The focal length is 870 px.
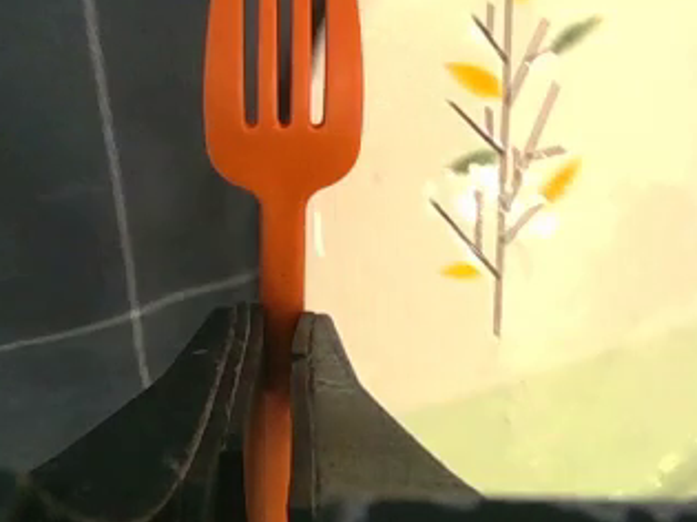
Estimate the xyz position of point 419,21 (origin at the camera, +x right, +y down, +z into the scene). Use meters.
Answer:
(0.015, -0.050, 0.180)

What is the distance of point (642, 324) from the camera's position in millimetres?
246

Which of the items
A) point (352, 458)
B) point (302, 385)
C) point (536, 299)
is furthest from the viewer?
point (536, 299)

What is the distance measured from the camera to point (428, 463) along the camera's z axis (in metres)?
0.08

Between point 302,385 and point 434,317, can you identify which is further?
point 434,317

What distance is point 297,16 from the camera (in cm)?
12.4

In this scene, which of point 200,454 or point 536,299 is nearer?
point 200,454

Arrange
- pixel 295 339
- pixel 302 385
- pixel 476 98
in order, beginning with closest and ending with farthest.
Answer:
pixel 302 385 < pixel 295 339 < pixel 476 98

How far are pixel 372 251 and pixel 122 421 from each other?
0.351 ft

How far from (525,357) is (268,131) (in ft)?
0.41

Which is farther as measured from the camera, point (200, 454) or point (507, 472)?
point (507, 472)

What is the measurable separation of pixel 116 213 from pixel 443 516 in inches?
5.58

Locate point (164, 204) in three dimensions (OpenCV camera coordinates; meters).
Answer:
(-0.036, -0.011, 0.169)

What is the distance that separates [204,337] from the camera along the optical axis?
0.12 metres

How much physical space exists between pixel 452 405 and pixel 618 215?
2.59 inches

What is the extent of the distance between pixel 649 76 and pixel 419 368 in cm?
9.3

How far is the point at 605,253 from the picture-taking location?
0.753 ft

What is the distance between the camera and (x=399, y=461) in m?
0.08

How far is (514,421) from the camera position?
232mm

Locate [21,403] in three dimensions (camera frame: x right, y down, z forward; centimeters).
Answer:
(-6.4, 2.8, 16.7)

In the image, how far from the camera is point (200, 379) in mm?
105

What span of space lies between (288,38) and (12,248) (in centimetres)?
6.5

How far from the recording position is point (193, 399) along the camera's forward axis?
0.10m
